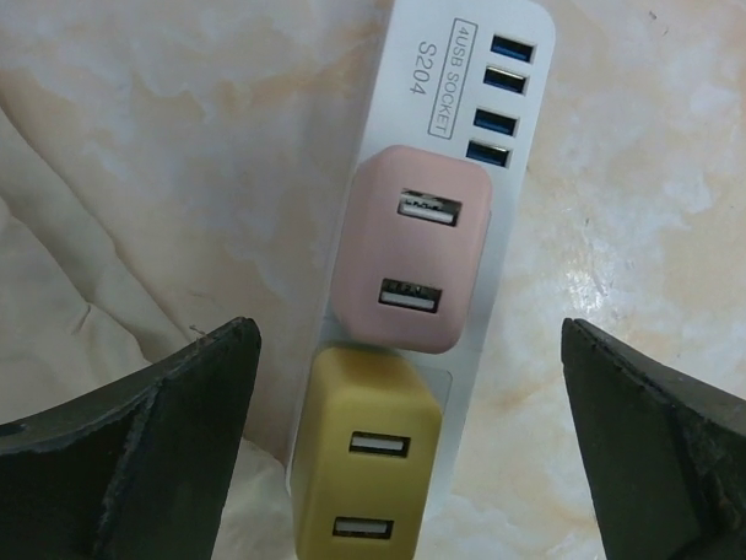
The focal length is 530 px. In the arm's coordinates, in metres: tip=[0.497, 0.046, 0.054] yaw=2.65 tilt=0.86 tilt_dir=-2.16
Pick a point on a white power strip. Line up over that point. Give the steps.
White power strip: pixel (470, 37)
Where the gripper would land: (408, 334)
Offset right in the image ~ 0.017 m
Offset up in the image ~ 0.082 m
Image right, in the arm's axes = (cos(yaw), sin(yaw)) = (cos(2.65), sin(2.65)) = (-0.882, 0.472)
Image up, in the arm's axes = (-sin(yaw), cos(yaw)) = (-0.472, -0.882)
Move = offset right * image right + offset up * image up = 0.017 * (-0.882, 0.472) + 0.082 * (-0.472, -0.882) = (-0.054, -0.064) m
Goal = tip + move = (0.497, 0.046) + (-0.054, -0.064) = (0.443, -0.018) m
Length of the move = sqrt((-0.054)**2 + (-0.064)**2) = 0.084 m
Lined up before the move (within 0.02 m)? 0.084 >= 0.02, so no
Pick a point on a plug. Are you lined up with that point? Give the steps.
Plug: pixel (420, 192)
Where the gripper would land: (408, 334)
Offset right in the image ~ -0.003 m
Offset up in the image ~ 0.033 m
Image right, in the arm's axes = (cos(yaw), sin(yaw)) = (cos(2.65), sin(2.65)) = (-0.882, 0.472)
Image up, in the arm's axes = (-sin(yaw), cos(yaw)) = (-0.472, -0.882)
Move = offset right * image right + offset up * image up = -0.003 * (-0.882, 0.472) + 0.033 * (-0.472, -0.882) = (-0.013, -0.031) m
Goal = tip + move = (0.497, 0.046) + (-0.013, -0.031) = (0.484, 0.015) m
Length of the move = sqrt((-0.013)**2 + (-0.031)**2) = 0.034 m
Lined up (within 0.02 m)? 0.034 >= 0.02, so no
